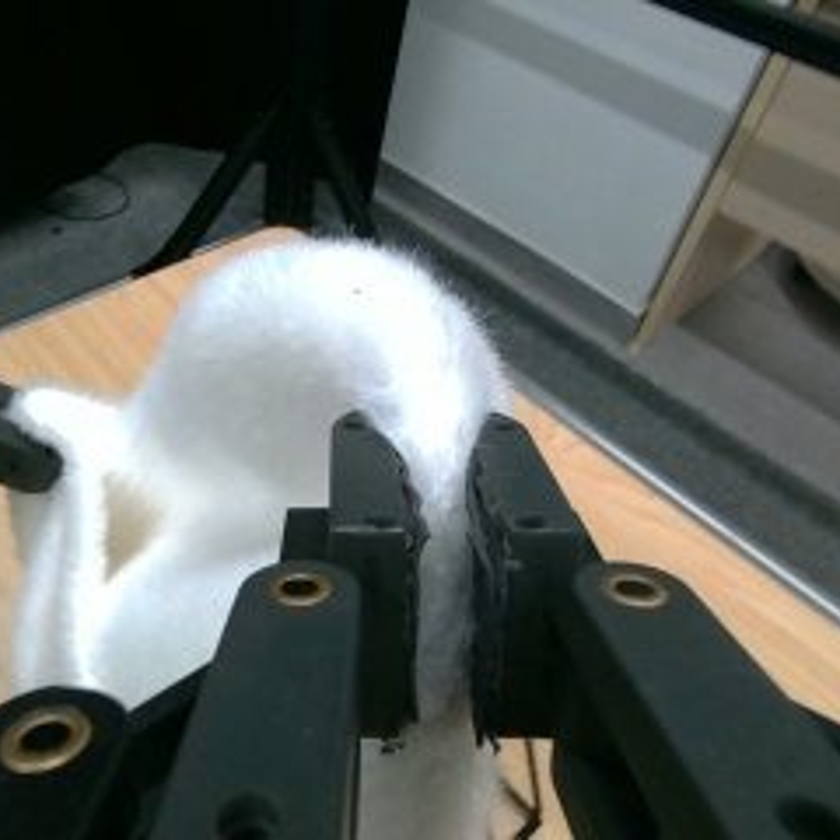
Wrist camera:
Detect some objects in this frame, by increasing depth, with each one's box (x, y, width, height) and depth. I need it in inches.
1. white cabinet: [382, 0, 381, 318]; 54.2 in
2. black tripod: [133, 0, 245, 276]; 58.0 in

